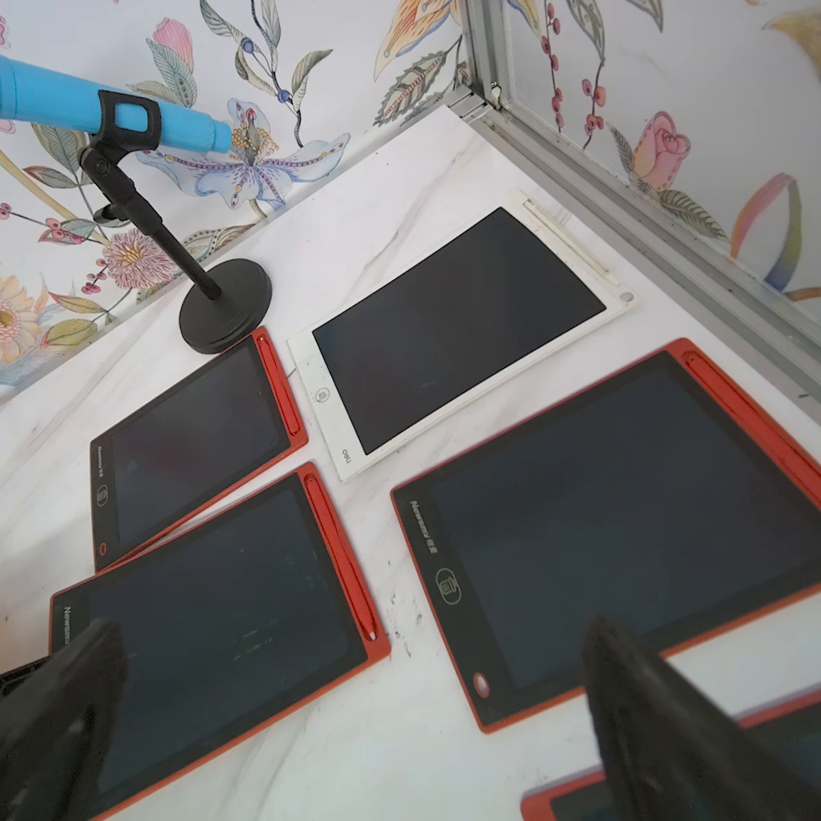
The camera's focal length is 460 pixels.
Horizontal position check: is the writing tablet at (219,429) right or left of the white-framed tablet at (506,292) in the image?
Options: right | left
left
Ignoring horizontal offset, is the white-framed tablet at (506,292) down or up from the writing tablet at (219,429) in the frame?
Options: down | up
up
